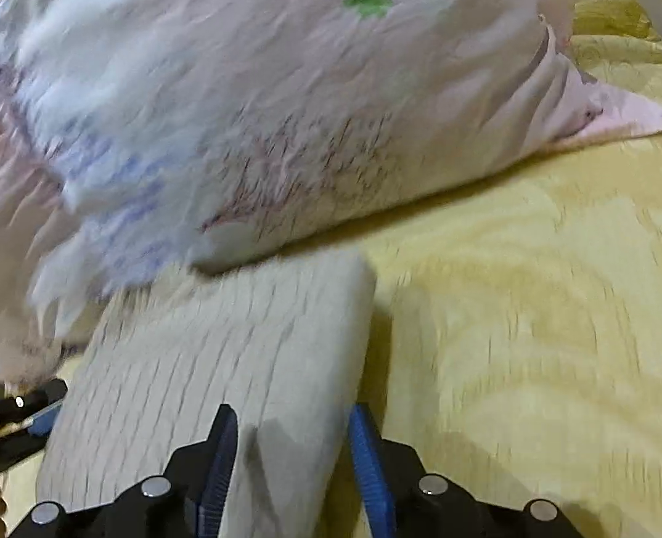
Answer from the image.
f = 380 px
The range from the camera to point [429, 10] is 0.151 m.
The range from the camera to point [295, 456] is 0.119 m.
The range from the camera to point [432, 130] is 0.185 m.
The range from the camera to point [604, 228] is 0.153 m.
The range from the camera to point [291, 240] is 0.259 m.
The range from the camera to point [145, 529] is 0.053 m.
